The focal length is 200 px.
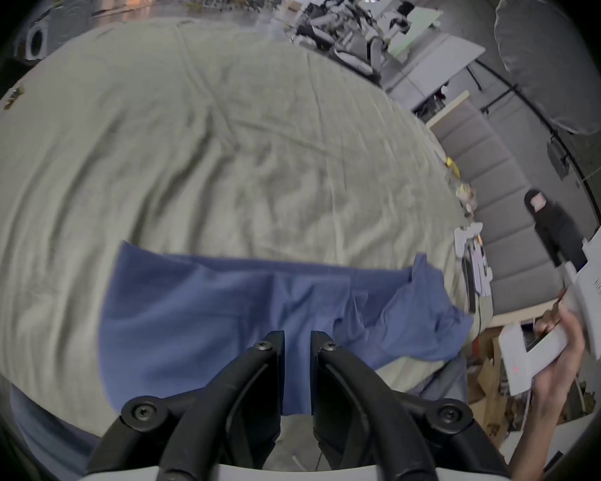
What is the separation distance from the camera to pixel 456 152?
0.792 metres

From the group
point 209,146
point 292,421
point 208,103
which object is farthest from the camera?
point 208,103

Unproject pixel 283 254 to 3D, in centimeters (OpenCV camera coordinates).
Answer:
(-1.7, 1.4, 19.5)

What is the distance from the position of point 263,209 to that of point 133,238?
12.9cm

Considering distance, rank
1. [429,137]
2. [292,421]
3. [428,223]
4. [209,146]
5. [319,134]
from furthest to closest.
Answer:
1. [429,137]
2. [428,223]
3. [319,134]
4. [209,146]
5. [292,421]

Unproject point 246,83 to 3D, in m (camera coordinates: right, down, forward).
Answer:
(-0.098, -0.290, 0.286)

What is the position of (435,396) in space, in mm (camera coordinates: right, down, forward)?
(277, 314, 258)

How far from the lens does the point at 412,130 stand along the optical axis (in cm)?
69.1

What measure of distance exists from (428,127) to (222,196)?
4.452 feet

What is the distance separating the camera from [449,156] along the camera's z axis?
0.832 metres

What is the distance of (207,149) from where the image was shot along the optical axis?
0.196 m

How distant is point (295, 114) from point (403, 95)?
3.234m

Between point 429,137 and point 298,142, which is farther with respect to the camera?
point 429,137

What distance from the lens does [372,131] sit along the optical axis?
1.438 ft

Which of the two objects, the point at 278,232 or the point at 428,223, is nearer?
the point at 278,232

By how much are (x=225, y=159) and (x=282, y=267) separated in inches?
5.33

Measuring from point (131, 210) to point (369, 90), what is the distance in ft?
2.995

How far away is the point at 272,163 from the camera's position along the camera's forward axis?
0.235m

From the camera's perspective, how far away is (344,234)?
248 millimetres

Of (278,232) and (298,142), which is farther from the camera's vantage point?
(298,142)

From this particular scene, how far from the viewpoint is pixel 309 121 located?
0.316 meters

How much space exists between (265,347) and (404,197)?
0.404 meters
